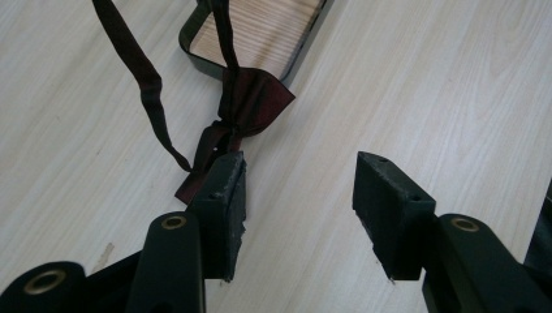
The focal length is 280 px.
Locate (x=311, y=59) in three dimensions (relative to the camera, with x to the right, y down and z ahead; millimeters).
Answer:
(34, -88, 255)

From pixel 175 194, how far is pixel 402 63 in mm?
229

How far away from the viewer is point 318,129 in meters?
0.24

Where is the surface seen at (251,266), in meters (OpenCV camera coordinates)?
(-0.018, 0.085, 0.217)

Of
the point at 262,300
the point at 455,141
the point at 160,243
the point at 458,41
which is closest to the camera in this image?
the point at 160,243

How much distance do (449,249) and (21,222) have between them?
0.987ft

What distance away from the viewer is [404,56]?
0.832ft

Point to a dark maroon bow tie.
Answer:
(253,98)

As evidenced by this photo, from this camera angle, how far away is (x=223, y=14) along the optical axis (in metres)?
0.17

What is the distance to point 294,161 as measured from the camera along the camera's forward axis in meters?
0.23

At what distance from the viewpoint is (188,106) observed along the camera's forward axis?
0.25 meters

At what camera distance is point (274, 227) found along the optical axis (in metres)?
0.22

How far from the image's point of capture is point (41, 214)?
23.1 centimetres

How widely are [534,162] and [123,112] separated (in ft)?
1.15

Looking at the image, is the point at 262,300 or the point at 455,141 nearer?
the point at 262,300

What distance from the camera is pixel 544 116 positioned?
0.24 meters

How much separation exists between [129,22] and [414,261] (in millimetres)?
306

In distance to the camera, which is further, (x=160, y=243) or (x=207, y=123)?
(x=207, y=123)
